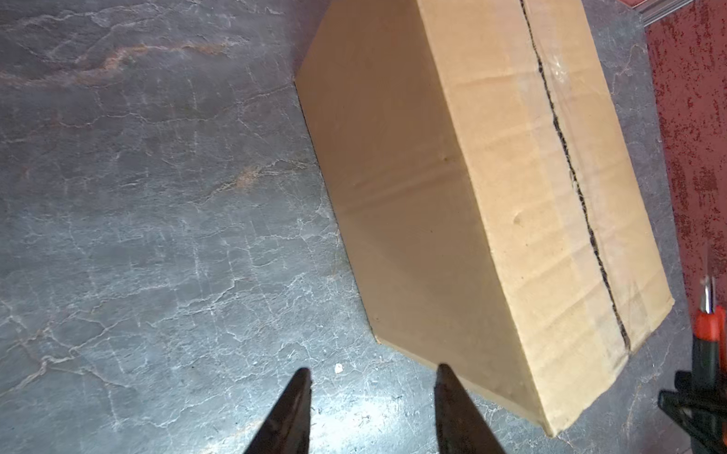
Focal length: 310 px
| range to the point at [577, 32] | 173 millimetres |
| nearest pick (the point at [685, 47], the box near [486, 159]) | The box near [486, 159] |
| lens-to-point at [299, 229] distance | 262 millimetres |
